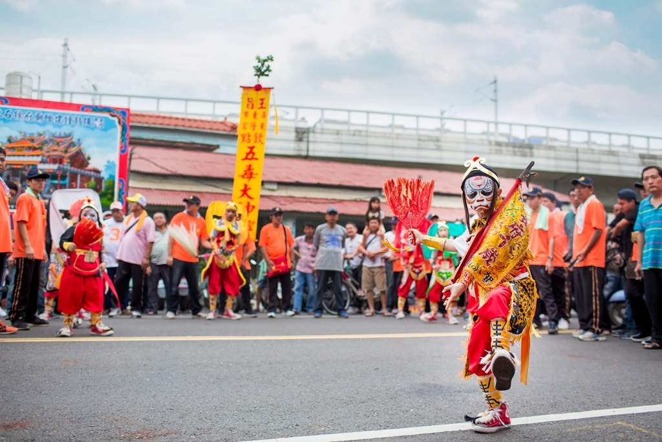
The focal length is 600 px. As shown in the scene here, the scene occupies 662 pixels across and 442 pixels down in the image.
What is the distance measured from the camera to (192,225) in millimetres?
10883

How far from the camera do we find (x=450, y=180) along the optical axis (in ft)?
81.4

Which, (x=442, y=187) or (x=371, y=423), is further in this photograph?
(x=442, y=187)

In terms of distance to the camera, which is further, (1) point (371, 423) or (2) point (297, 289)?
(2) point (297, 289)

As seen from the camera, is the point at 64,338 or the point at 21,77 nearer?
the point at 64,338

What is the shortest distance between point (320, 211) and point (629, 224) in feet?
37.3

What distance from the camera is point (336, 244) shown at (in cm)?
1149

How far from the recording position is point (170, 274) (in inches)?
428

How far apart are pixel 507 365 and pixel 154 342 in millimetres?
4603

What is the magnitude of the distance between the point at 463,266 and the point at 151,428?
241 centimetres

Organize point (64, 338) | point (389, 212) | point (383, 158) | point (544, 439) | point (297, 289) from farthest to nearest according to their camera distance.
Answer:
1. point (383, 158)
2. point (389, 212)
3. point (297, 289)
4. point (64, 338)
5. point (544, 439)

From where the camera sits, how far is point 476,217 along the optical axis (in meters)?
4.66

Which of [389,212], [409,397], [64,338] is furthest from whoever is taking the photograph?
[389,212]

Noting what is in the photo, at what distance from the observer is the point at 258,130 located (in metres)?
12.4

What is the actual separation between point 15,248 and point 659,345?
26.7ft

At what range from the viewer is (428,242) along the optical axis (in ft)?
15.4

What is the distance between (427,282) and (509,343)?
7354mm

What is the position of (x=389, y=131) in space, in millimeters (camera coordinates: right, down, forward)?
(2648, -4067, 27250)

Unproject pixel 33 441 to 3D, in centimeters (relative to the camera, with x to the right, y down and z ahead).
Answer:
(-175, 129, 354)

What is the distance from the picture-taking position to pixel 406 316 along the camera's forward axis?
11625mm

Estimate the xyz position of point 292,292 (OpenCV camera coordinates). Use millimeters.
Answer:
(-837, 1562, 13109)

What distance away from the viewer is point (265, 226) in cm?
1184

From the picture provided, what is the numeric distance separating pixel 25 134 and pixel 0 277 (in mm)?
5599
